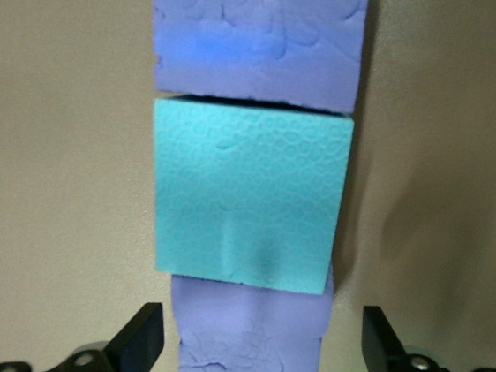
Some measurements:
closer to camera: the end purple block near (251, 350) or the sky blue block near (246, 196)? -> The sky blue block
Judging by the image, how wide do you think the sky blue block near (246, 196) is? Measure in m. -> 0.060 m
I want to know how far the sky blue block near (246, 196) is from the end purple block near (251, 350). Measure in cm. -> 6.4 cm
